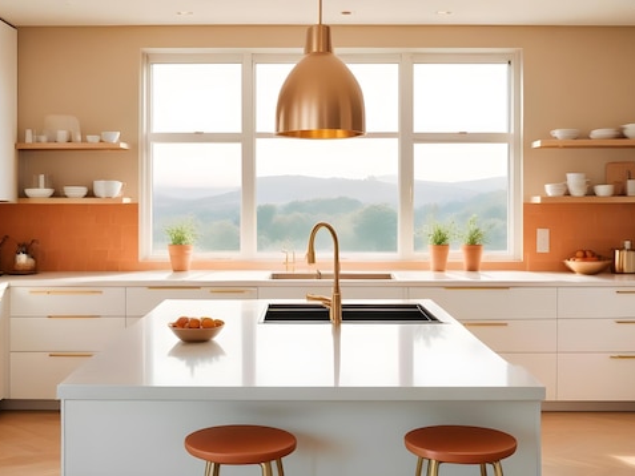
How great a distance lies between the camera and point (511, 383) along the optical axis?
7.68ft

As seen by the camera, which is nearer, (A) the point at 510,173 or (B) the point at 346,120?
(B) the point at 346,120

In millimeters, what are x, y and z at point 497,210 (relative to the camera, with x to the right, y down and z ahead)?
(1343, -204, 6185)

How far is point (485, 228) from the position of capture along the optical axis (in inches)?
243

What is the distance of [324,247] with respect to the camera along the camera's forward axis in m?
6.21

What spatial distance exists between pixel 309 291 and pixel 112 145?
5.67 ft

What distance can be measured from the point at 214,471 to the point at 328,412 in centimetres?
40

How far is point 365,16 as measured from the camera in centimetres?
565

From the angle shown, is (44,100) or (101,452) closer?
(101,452)

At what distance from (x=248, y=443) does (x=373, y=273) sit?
353cm

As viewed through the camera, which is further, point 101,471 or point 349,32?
point 349,32

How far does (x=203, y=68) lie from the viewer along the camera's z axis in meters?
6.11

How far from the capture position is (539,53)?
5983mm

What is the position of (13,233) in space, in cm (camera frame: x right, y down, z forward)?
(-223, -3, 595)

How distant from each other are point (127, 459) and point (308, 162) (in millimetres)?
3913

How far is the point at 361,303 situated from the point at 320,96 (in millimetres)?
1340

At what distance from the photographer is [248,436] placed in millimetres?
2383

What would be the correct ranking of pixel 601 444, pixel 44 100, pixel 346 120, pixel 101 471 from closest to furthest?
pixel 101 471
pixel 346 120
pixel 601 444
pixel 44 100

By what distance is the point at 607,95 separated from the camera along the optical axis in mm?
5999

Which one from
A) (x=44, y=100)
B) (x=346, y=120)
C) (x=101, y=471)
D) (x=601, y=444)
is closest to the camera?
(x=101, y=471)

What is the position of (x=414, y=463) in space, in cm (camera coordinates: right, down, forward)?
(30, 69, 254)

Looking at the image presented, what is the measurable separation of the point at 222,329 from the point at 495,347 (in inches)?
100

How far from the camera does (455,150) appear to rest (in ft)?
20.3
